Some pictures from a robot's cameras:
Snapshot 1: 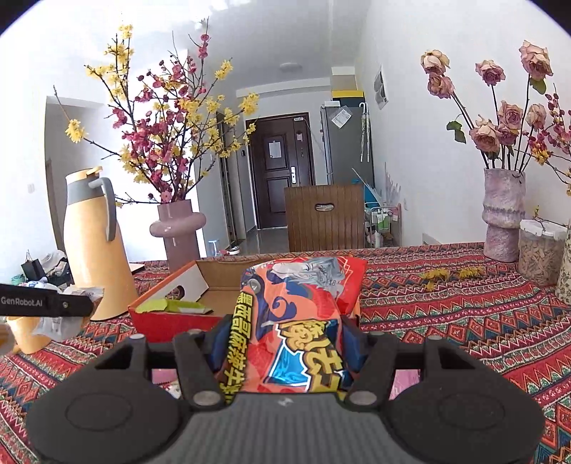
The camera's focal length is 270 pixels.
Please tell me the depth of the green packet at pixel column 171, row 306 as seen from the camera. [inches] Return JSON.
{"value_in": 13.8}
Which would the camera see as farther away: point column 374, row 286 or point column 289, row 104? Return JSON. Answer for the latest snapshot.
{"value": "point column 289, row 104"}
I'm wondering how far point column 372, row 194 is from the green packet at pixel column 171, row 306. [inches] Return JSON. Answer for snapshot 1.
{"value_in": 93.0}
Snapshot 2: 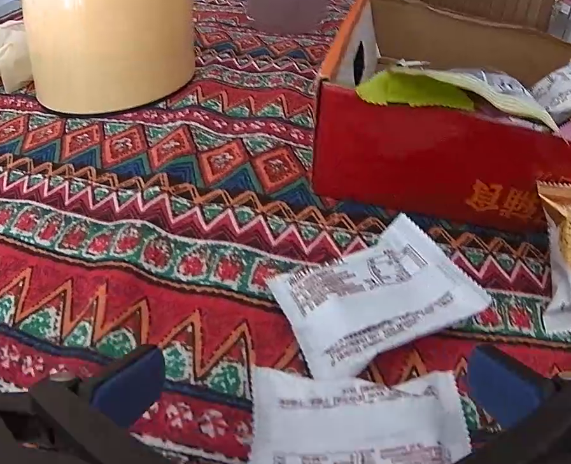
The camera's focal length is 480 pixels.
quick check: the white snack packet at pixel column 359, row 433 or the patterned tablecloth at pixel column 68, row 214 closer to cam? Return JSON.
{"value": "white snack packet"}
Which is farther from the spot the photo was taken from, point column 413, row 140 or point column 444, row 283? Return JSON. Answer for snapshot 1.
{"value": "point column 413, row 140"}
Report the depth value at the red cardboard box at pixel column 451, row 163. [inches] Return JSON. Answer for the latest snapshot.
{"value_in": 9.0}
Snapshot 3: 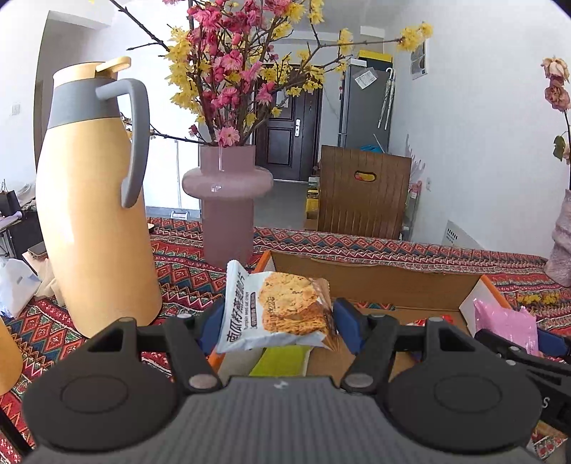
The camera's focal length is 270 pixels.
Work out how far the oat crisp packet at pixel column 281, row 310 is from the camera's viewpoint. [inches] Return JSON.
{"value_in": 5.1}
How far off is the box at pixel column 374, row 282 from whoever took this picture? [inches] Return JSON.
{"value_in": 13.6}
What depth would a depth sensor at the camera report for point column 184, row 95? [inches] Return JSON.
{"value_in": 12.0}
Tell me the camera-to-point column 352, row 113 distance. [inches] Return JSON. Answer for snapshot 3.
{"value_in": 103.7}
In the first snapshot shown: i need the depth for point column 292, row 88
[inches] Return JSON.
{"value_in": 152.6}
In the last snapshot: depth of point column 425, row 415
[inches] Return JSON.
{"value_in": 1.7}
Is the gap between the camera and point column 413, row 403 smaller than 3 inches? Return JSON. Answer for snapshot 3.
{"value": true}
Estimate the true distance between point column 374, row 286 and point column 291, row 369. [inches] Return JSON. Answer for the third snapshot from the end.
{"value_in": 17.2}
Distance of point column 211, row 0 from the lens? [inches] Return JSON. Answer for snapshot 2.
{"value_in": 22.7}
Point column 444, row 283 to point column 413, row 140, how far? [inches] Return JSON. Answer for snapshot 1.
{"value_in": 55.1}
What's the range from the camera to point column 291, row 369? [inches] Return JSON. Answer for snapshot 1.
{"value_in": 4.0}
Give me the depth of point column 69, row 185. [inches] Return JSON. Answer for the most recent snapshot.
{"value_in": 7.4}
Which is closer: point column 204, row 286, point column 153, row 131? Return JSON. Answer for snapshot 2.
{"value": "point column 204, row 286"}
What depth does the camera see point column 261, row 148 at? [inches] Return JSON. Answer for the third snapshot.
{"value_in": 177.9}
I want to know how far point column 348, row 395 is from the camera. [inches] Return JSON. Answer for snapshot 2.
{"value_in": 6.4}
